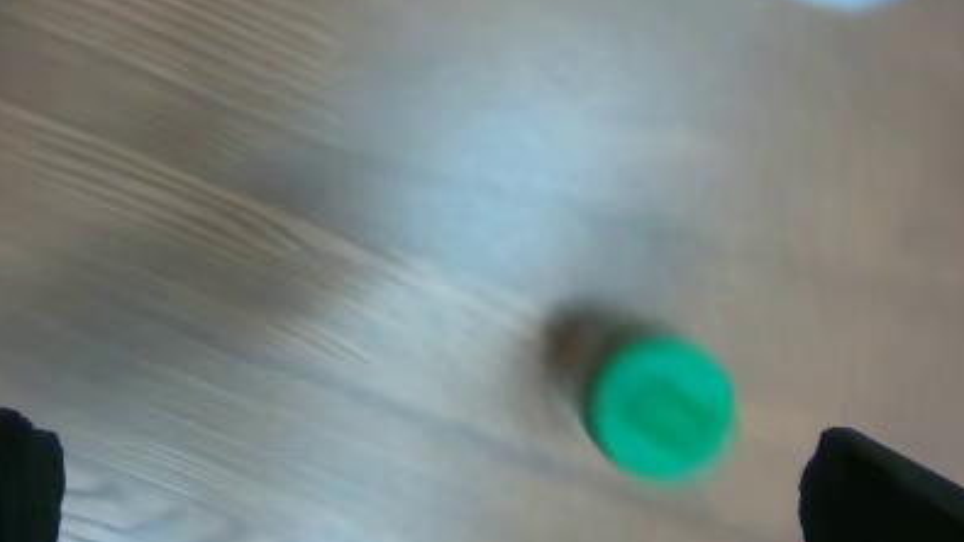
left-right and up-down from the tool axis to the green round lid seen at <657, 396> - right 10.4 centimetres / down 17.1 centimetres
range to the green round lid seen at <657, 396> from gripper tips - 28.7 centimetres
